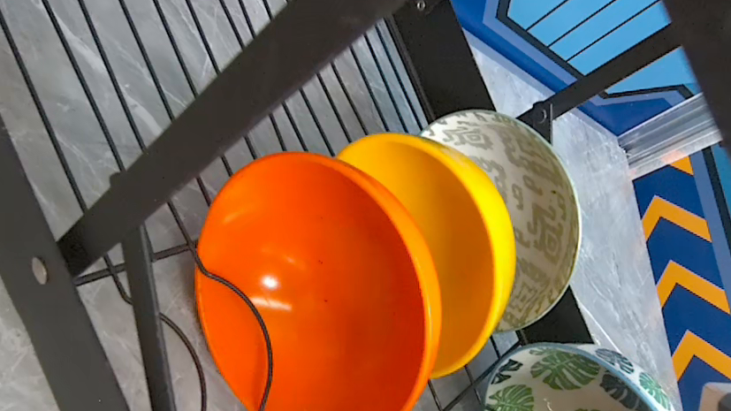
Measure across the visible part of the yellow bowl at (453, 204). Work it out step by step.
True span ≈ 9.0 cm
Edge pixels: (401, 135), (489, 336)
Span in pixels = √((489 − 401)² + (336 − 135)²) = 219 px
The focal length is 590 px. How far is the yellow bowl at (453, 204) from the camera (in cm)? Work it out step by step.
Distance from the camera = focal length × true span / span in pixels = 590 × 9.0 / 219 = 24.2 cm
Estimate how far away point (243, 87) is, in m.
0.112
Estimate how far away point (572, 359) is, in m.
0.342
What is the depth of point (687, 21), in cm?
6.7
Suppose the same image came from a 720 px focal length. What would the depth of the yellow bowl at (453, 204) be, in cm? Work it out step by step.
Distance from the camera = focal length × true span / span in pixels = 720 × 9.0 / 219 = 29.6 cm
